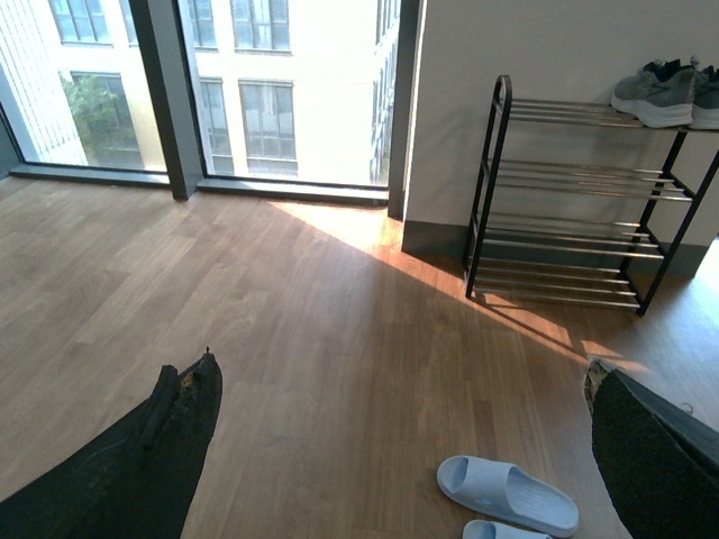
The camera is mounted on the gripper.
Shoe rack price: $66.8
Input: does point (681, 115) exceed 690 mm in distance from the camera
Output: Yes.
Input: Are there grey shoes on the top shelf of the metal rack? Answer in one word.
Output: Yes
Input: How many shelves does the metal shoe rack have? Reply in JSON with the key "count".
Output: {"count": 4}
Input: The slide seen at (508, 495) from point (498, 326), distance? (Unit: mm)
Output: 458 mm.
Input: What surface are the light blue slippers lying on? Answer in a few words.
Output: A wood-look floor
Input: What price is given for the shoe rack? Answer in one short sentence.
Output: The shoe rack's price is $66.8.
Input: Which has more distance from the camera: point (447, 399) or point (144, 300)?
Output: Point (144, 300).
